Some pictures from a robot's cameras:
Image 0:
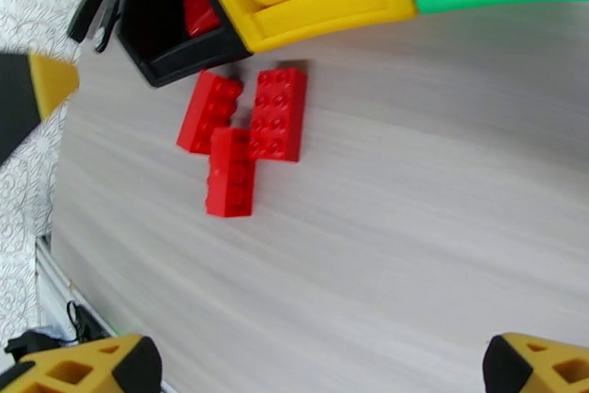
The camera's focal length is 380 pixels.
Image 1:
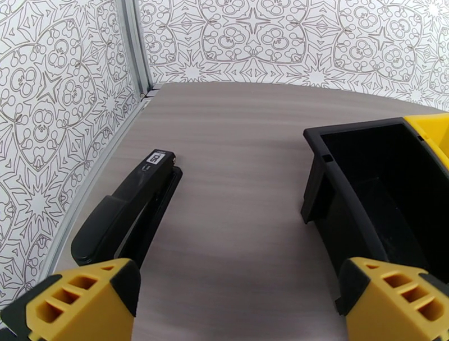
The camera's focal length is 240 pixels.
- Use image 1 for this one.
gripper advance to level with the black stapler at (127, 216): 69 mm
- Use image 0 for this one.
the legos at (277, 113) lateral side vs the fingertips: left
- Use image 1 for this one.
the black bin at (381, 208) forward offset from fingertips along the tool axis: 104 mm
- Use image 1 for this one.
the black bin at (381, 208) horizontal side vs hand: right
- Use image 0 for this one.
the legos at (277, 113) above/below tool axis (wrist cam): up 4 mm
